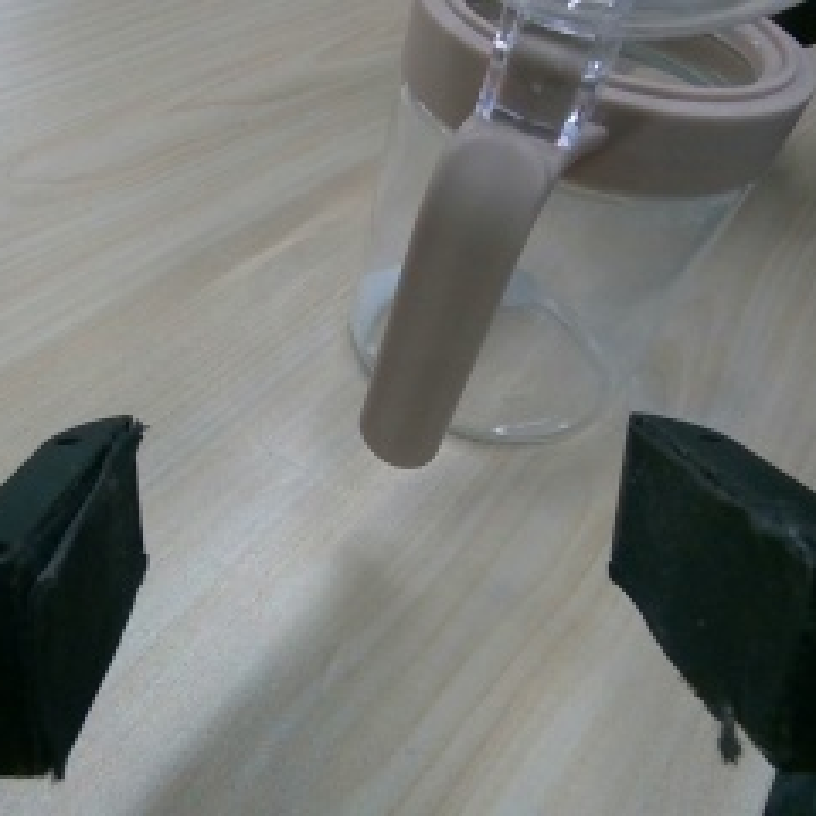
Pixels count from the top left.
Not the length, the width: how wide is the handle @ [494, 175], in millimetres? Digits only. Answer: 17
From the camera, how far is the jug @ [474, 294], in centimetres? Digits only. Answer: 12.2
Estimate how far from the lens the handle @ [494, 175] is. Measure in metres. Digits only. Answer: 0.113
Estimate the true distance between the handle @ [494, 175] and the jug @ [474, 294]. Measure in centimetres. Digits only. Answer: 1.9
